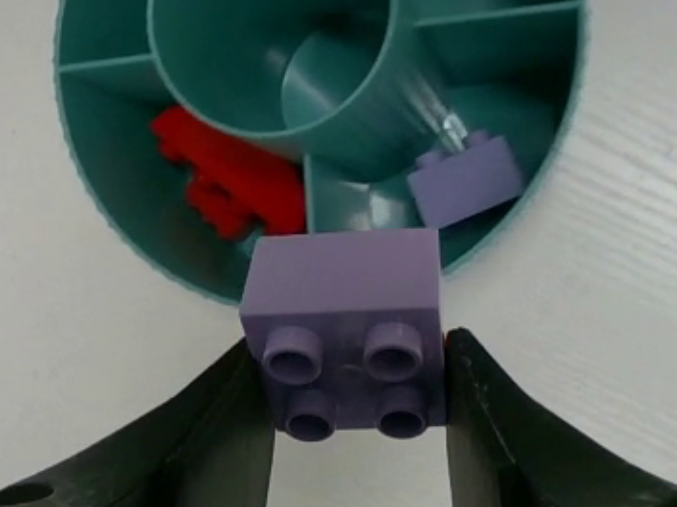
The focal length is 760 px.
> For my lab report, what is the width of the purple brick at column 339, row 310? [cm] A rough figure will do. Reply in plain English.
A grasp on the purple brick at column 339, row 310 requires a jaw opening of about 3 centimeters.
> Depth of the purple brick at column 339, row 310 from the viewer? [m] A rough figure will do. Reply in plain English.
Relative to the camera, the purple brick at column 339, row 310 sits at a depth of 0.12 meters.
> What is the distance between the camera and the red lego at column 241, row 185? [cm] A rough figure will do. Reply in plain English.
The z-distance from the camera to the red lego at column 241, row 185 is 24 centimeters.
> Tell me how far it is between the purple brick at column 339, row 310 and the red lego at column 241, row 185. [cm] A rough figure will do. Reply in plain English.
The direct distance between the purple brick at column 339, row 310 and the red lego at column 241, row 185 works out to 13 centimeters.
